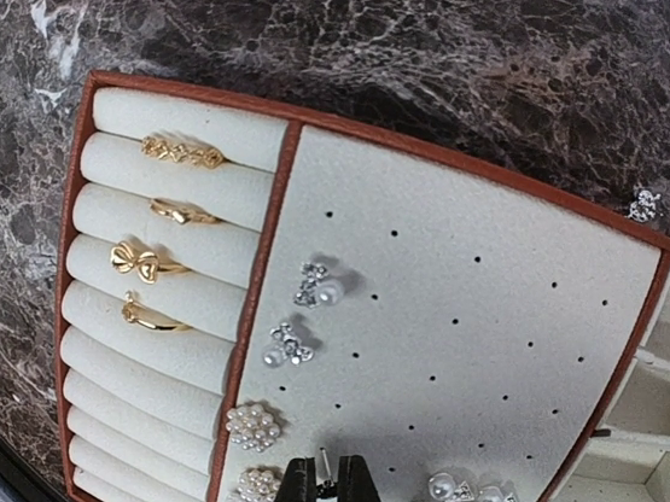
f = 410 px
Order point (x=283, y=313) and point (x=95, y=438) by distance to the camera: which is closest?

point (x=283, y=313)

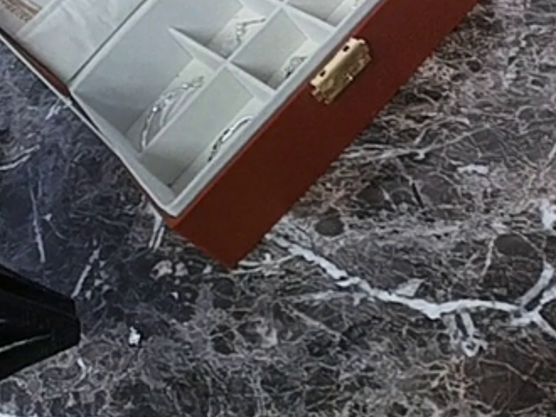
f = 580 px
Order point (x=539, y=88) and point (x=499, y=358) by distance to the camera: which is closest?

point (x=499, y=358)

